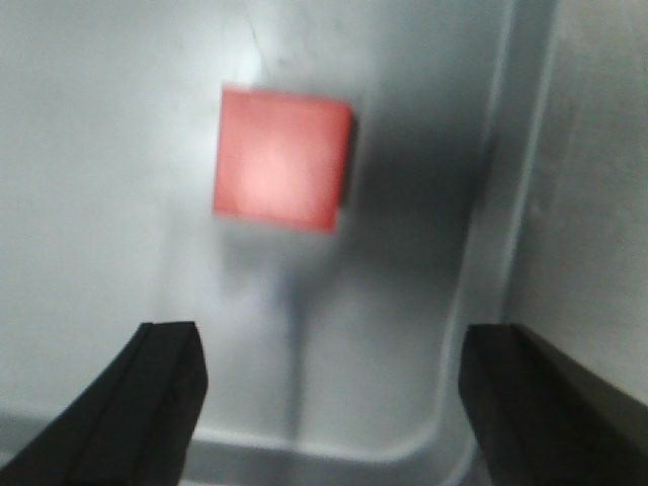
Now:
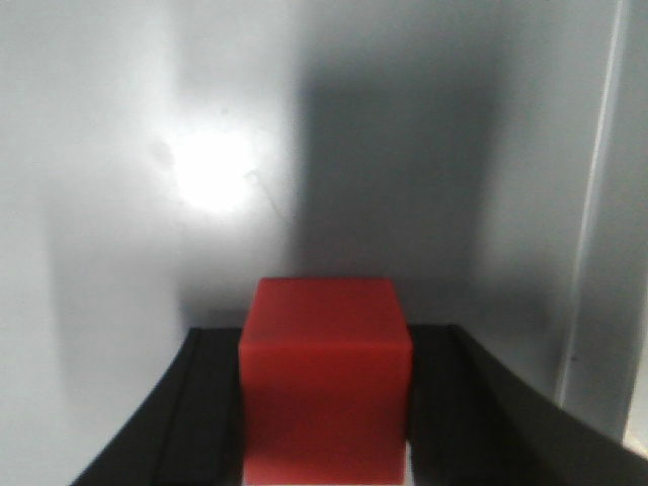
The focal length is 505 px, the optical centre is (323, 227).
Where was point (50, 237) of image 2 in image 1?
[73, 47]
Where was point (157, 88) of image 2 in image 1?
out of view
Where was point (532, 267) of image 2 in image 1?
[444, 117]
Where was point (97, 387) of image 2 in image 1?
[92, 181]
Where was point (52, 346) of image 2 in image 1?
[61, 141]
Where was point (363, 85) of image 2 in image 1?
out of view
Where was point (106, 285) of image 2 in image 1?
[111, 93]
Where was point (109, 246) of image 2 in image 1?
[118, 60]
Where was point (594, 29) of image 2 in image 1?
out of view
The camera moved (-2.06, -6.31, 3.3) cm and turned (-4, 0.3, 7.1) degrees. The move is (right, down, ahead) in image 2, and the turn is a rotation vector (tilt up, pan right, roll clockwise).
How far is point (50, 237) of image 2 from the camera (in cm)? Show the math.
In image 1: (73, 47)
Lens distortion: small
Without the rotation = (73, 47) rotated by (4, -0.3, -7.1) degrees = (40, 40)
Disparity in y = 40 - 237 = -197 px
Pixels from centre = 40 - 227 = -187 px
Depth = (focal length * move down - pixels from centre * move ahead) / disparity = (505 * (-6.31) - (-187) * 3.3) / (-197) = (-3186.55 - (-617.1)) / (-197) = -2569.45 / (-197) = 13.0 cm
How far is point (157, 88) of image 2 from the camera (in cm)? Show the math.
In image 1: out of view, so can't triangulate
Estimated depth ~ 12.1 cm
